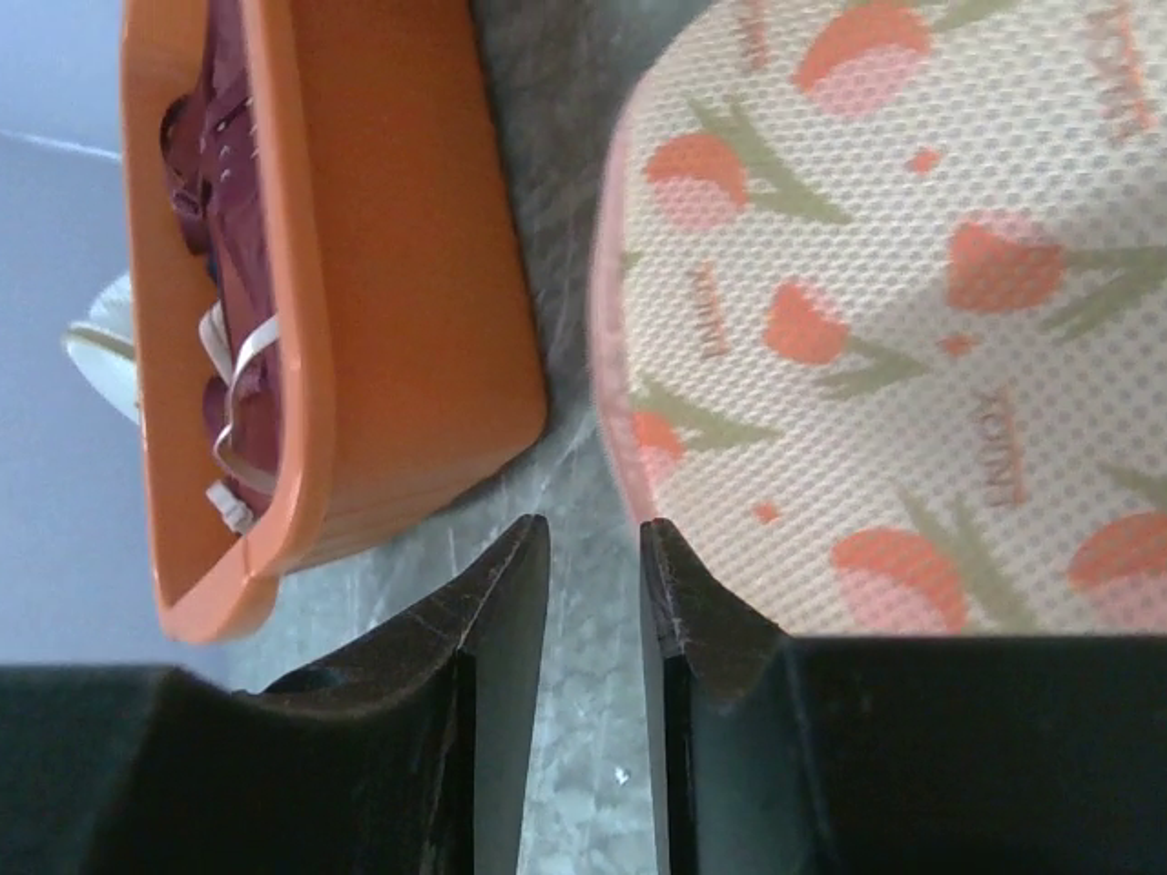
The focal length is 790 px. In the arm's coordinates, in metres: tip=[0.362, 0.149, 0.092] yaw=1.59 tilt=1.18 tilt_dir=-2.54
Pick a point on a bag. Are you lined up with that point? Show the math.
Bag: pixel (205, 159)
Going straight down, the gripper lands at: (802, 517)
Error right in the image ≈ -0.249 m
Error up in the image ≈ 0.140 m
Image right, in the arm's axes = (cos(yaw), sin(yaw)) = (cos(1.59), sin(1.59)) = (-0.019, 1.000)
Image up, in the arm's axes = (-sin(yaw), cos(yaw)) = (-1.000, -0.019)
Move = error right · image right + error up · image up = -0.249 · (-0.019, 1.000) + 0.140 · (-1.000, -0.019) = (-0.135, -0.252) m
New position = tip + move = (0.362, 0.149) + (-0.135, -0.252) = (0.227, -0.103) m
Distance to move = √((-0.135)² + (-0.252)²) = 0.286 m
Lined up (within 0.02 m)? 0.286 ≥ 0.02, so no
